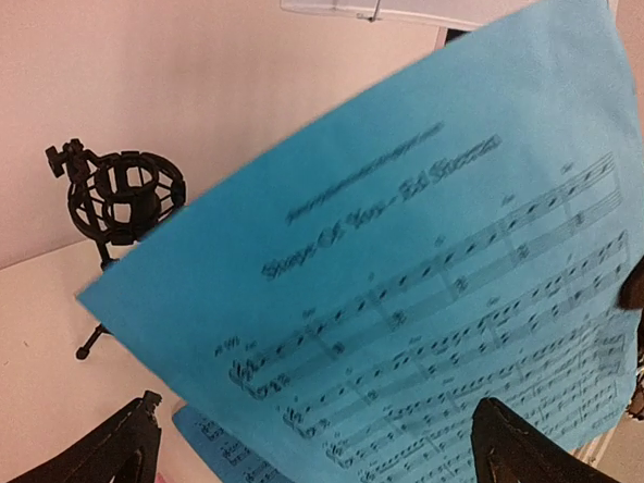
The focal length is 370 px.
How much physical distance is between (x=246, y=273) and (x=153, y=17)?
0.563 m

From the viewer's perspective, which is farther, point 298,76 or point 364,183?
point 298,76

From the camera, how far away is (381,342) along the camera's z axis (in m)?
0.116

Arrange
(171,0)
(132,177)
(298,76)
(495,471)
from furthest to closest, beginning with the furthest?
(298,76)
(171,0)
(132,177)
(495,471)

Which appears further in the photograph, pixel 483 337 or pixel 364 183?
pixel 483 337

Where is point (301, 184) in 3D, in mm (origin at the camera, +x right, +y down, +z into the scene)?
(-5, -15, 94)

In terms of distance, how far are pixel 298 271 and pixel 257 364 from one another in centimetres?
3.7

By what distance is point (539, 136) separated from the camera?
0.092 m

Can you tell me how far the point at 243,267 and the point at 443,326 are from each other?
2.61 inches

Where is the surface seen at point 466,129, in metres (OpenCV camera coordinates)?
(0.039, -0.030, 0.091)

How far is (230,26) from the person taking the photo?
554 millimetres

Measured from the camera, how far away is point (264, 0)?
0.556m

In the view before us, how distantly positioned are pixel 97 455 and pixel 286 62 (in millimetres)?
729

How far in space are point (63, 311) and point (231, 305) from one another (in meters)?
0.547

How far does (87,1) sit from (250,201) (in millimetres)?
547

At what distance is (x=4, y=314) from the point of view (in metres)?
0.449

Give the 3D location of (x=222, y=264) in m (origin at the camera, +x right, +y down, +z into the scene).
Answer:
(-0.028, 0.007, 0.100)

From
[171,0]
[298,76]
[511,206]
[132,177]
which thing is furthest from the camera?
[298,76]

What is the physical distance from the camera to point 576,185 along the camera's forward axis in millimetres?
98

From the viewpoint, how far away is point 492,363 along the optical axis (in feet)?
0.406

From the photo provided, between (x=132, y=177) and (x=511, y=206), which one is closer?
(x=511, y=206)

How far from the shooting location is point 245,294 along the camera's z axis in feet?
0.343

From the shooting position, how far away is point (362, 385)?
0.123 meters
